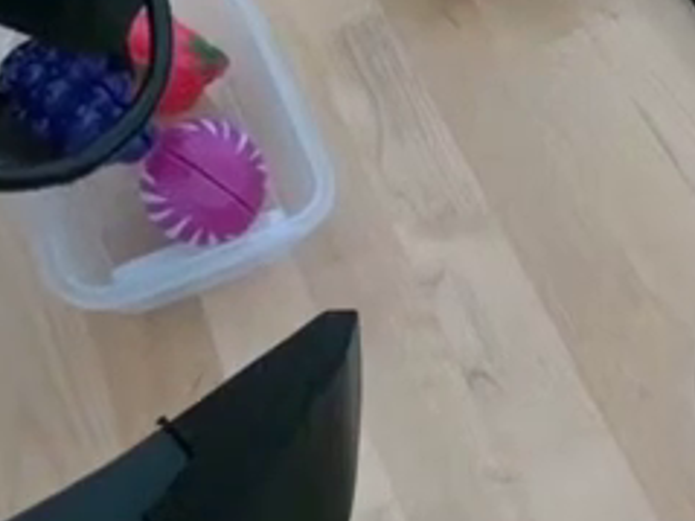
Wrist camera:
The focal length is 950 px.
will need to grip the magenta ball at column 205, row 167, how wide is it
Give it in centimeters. It's about 5.2 centimeters across.
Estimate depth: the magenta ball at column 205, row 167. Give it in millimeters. About 397 millimeters.
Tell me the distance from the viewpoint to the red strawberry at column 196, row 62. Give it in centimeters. The depth is 43.6 centimeters.
